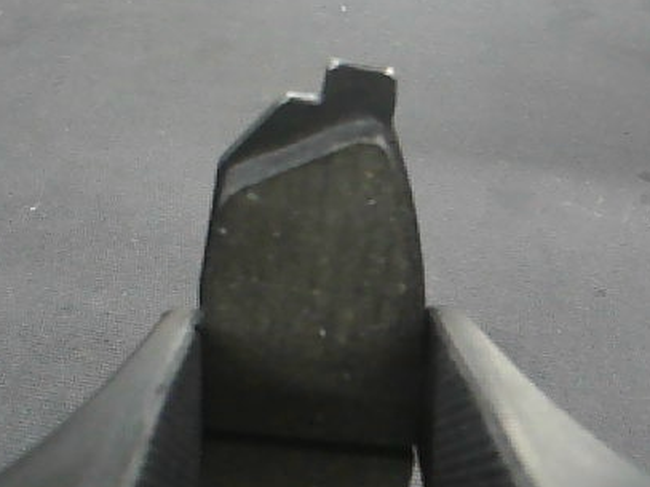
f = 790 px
<question>Which one is more distant from the lens: the spot at pixel 23,374 or the spot at pixel 331,350?</question>
<answer>The spot at pixel 23,374.</answer>
<question>Judging by depth only, is the spot at pixel 248,435 nearer to the viewer than the spot at pixel 115,334?</question>
<answer>Yes.</answer>
<question>What's the as-the-crow-flies distance from the spot at pixel 115,334 to the spot at pixel 23,374? I need it in inches.</question>
<answer>Roughly 2.0 inches.</answer>
<question>Is it the spot at pixel 307,195 or the spot at pixel 468,160 that's closer to the camera?</question>
<answer>The spot at pixel 307,195.</answer>
